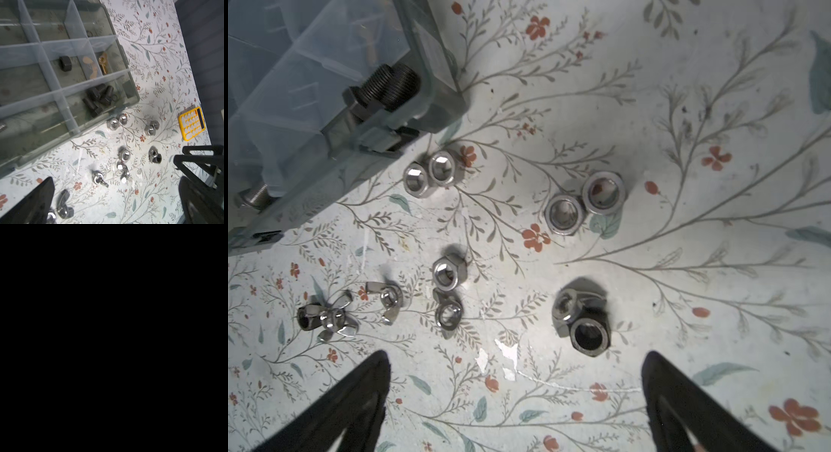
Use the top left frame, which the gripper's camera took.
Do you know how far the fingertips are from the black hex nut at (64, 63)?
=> My estimate: 19.8 cm.
